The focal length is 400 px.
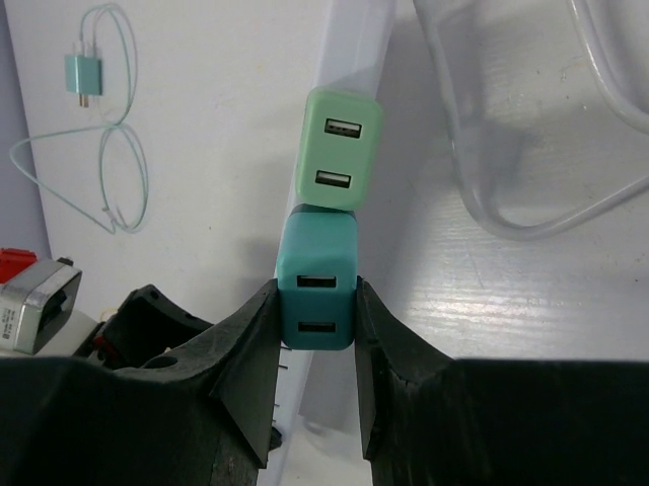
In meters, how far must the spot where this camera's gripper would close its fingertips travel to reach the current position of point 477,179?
0.116

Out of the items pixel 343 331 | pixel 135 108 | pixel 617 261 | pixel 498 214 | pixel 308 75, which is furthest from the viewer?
pixel 135 108

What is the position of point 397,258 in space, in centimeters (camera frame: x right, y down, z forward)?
(4.1, 1.1, 25.1)

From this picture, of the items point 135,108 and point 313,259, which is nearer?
point 313,259

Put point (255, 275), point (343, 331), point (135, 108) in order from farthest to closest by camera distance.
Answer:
point (135, 108), point (255, 275), point (343, 331)

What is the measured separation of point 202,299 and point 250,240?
0.106 meters

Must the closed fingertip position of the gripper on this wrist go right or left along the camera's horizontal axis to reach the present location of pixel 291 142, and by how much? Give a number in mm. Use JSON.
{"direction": "left", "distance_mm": 25}

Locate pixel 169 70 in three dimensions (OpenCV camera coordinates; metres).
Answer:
(-0.157, -0.165, 0.380)

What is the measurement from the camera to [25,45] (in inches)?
24.50

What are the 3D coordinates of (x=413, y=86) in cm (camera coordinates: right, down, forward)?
(4.6, -8.9, 22.7)

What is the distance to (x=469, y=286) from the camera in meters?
0.224

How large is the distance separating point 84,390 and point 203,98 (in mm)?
362

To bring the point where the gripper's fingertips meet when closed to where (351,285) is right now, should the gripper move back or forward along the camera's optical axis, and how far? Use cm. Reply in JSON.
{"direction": "back", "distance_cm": 2.0}

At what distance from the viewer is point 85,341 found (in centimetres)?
25.6

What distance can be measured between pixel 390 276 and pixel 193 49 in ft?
0.891

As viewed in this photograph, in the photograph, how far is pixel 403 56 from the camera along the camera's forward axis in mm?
228

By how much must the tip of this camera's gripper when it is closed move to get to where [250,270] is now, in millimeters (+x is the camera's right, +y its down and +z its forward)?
(-65, 7, 196)

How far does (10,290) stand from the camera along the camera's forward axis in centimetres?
20.8

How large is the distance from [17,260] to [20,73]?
61.6 centimetres

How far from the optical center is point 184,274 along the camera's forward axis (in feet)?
1.372

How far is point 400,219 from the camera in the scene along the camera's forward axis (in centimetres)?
24.5

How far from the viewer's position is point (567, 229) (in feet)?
0.620

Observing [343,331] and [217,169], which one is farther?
[217,169]

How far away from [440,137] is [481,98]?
0.028 metres

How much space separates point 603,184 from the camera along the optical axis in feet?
0.581

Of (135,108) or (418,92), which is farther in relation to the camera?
(135,108)

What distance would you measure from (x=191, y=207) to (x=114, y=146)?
17.3cm
